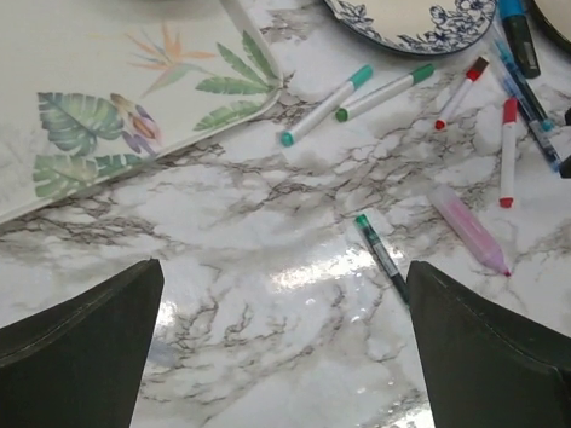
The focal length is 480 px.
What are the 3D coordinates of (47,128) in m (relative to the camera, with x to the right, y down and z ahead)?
(-0.187, -0.067, 0.379)

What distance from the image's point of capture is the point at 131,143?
390mm

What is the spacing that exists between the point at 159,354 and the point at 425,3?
43.6 centimetres

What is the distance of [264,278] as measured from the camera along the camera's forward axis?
38.3 centimetres

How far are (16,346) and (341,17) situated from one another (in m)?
0.437

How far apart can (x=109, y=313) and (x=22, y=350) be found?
0.099 ft

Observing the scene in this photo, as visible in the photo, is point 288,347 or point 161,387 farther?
point 288,347

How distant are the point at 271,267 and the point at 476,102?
28.1 centimetres

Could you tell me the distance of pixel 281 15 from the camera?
0.467m

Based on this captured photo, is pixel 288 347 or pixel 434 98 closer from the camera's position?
pixel 288 347

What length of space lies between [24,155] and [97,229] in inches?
3.12

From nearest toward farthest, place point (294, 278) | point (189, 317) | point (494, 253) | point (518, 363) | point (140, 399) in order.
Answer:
point (518, 363)
point (140, 399)
point (189, 317)
point (294, 278)
point (494, 253)

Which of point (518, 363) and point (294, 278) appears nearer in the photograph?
point (518, 363)

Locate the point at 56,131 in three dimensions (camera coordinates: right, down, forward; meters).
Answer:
(-0.181, -0.066, 0.380)

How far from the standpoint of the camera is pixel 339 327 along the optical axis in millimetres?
383

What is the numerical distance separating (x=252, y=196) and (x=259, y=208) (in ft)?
0.040

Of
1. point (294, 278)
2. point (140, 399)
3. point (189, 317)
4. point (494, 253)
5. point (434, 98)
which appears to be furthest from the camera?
point (434, 98)

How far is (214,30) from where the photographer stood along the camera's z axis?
1.444 feet

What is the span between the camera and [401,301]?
400mm

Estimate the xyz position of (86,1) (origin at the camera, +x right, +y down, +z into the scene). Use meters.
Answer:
(-0.175, -0.187, 0.420)

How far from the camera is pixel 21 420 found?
79 mm

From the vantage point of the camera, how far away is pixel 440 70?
48.7cm

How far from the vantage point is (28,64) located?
0.391 metres
